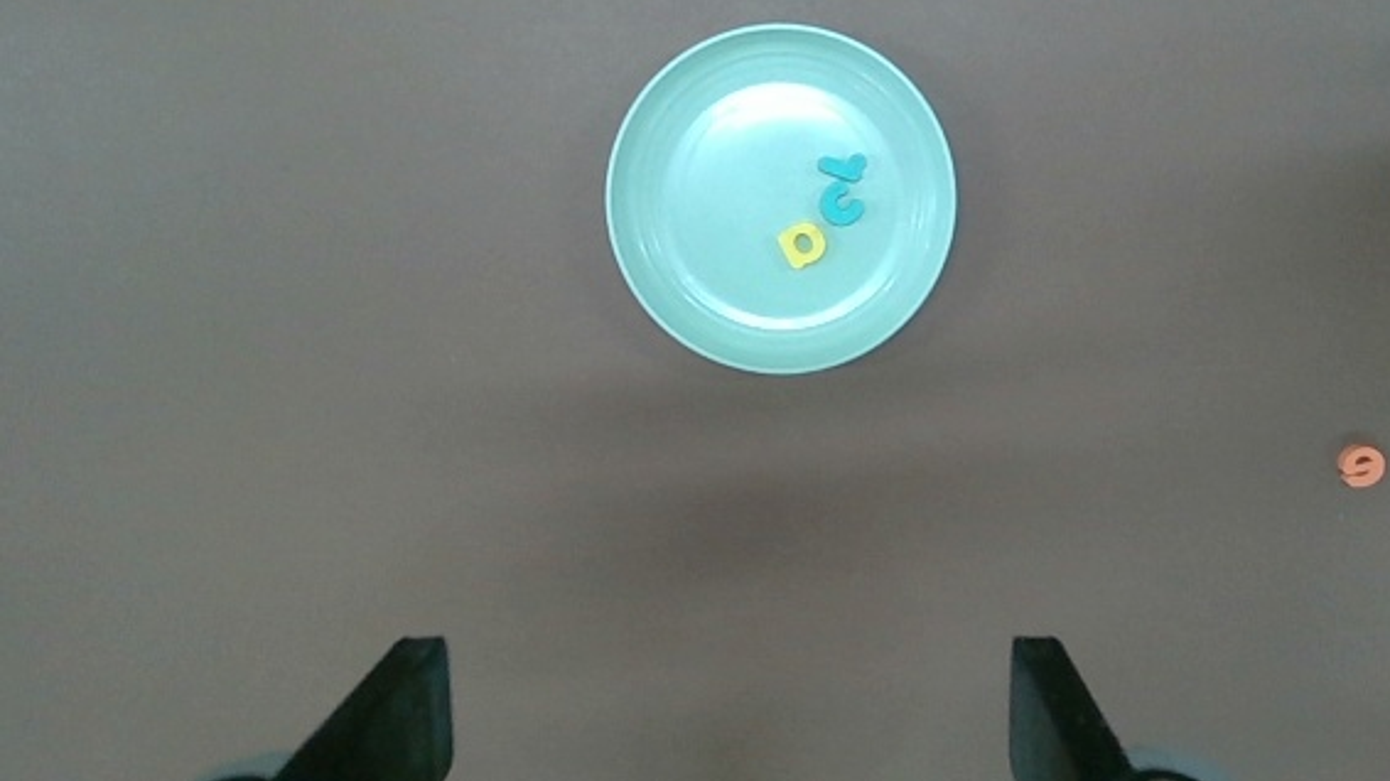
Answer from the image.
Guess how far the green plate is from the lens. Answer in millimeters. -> 550 mm
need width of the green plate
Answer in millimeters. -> 196 mm
